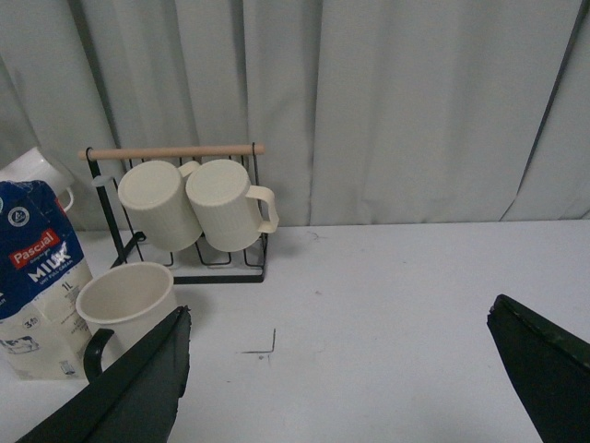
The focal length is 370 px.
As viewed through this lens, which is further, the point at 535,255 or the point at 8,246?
the point at 535,255

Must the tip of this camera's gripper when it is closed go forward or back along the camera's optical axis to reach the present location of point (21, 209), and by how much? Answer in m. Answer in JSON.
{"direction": "forward", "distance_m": 0.203}

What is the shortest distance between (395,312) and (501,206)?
297mm

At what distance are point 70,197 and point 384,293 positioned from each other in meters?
0.462

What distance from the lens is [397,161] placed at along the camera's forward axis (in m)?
0.551

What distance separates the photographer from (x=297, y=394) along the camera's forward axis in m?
0.364

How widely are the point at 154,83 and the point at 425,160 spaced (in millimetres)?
397

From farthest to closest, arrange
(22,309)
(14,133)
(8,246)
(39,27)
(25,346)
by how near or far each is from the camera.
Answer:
1. (14,133)
2. (39,27)
3. (25,346)
4. (22,309)
5. (8,246)

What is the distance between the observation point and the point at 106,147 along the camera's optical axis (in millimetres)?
538

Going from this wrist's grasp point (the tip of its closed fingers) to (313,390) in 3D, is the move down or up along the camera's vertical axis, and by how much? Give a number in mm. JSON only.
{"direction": "down", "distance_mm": 143}

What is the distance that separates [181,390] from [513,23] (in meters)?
0.540

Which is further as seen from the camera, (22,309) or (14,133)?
(14,133)

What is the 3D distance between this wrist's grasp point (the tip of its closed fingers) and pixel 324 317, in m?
0.364

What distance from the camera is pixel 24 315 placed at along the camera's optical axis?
1.070 feet

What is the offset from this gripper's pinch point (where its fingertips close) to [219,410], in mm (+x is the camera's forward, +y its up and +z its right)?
(251, -155, -81)

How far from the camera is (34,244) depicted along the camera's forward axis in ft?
1.047

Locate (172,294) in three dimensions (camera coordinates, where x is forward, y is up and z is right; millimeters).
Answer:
(380, -72, -127)

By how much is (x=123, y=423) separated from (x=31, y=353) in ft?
1.253

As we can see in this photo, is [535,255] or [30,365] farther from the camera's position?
[535,255]

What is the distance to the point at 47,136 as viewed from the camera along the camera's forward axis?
1.711 feet

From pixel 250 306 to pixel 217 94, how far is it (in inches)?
11.11

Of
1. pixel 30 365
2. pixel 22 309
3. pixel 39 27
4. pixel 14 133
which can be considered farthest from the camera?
pixel 14 133

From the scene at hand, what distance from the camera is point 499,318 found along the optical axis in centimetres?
9.6

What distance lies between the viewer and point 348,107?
498 millimetres

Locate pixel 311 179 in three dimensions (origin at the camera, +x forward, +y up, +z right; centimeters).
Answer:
(57.6, 7.3, 2.5)

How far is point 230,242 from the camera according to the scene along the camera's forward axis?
0.468 meters

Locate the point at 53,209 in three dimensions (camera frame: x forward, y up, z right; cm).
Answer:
(33.2, 1.5, -22.1)
